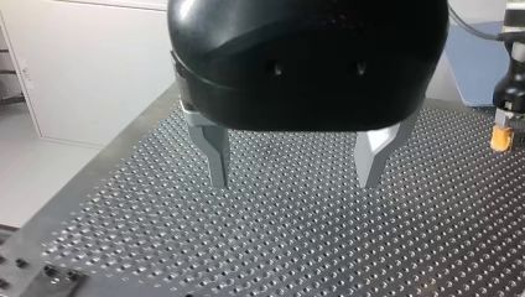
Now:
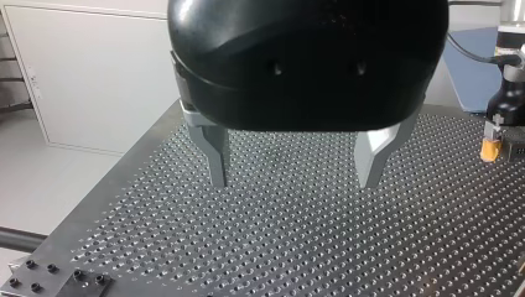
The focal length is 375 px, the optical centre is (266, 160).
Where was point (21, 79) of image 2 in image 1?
[13, 72]
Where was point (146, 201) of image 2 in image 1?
[127, 192]
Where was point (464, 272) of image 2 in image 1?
[465, 272]
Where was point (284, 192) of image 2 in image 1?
[274, 185]
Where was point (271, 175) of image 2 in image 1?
[262, 167]
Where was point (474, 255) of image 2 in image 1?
[476, 254]
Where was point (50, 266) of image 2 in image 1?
[18, 260]
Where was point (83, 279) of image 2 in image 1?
[53, 274]
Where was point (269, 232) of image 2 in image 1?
[257, 227]
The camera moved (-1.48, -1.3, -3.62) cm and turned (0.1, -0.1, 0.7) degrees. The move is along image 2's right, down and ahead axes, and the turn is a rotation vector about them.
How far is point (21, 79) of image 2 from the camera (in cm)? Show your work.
In image 1: (13, 72)
Lens distortion: small
Corrected for the turn = (13, 72) rotated by (-0.1, 0.1, -0.7) degrees = (13, 76)
Shift in x = 13 − 21 = -8 px, too small to triangulate
Depth by eye ≈ 200.3 cm
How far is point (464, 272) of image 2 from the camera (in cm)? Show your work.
In image 1: (465, 272)
Lens distortion: small
Corrected for the turn = (465, 272) rotated by (-0.1, 0.1, -0.7) degrees = (467, 270)
Shift in x = 467 − 464 = 3 px, too small to triangulate
Depth by eye ≈ 51.3 cm
